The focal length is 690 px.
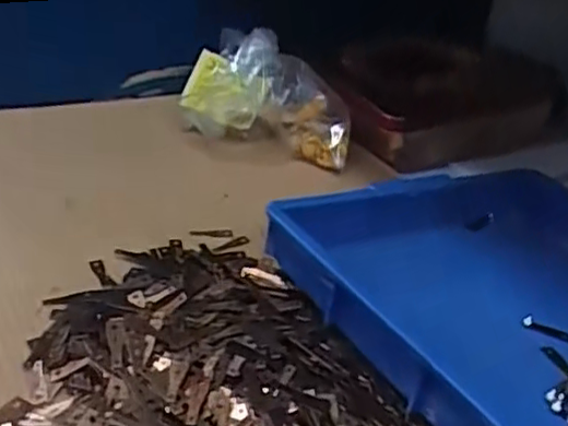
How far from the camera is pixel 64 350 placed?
41.8 centimetres

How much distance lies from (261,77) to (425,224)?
23.1 cm

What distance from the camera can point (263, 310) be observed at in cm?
44.4

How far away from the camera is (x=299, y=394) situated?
0.37 metres

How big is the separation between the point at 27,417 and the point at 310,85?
437mm

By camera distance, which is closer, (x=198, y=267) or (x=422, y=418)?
(x=422, y=418)

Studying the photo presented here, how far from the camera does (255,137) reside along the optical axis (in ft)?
2.40

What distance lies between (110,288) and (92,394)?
0.12 m

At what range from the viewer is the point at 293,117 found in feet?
2.40

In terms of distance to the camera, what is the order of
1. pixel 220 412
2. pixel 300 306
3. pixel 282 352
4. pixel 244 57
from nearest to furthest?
pixel 220 412 → pixel 282 352 → pixel 300 306 → pixel 244 57

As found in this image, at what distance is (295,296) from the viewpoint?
0.47m

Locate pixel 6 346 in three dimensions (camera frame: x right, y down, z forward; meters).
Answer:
(-0.174, 0.084, 0.426)

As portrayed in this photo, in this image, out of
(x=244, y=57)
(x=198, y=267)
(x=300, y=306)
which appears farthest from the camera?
(x=244, y=57)

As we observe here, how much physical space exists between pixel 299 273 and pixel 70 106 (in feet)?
1.20

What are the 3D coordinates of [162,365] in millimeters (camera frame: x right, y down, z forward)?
(-67, 84, 378)

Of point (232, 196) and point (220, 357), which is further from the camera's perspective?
point (232, 196)

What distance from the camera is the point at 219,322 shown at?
1.389 feet

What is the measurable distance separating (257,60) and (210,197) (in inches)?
6.21

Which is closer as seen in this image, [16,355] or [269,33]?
[16,355]

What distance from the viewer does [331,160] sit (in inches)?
26.89

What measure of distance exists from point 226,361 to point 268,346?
0.094 ft

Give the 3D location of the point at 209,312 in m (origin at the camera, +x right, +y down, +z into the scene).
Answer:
(-0.048, 0.064, 0.438)

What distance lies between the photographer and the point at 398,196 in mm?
545
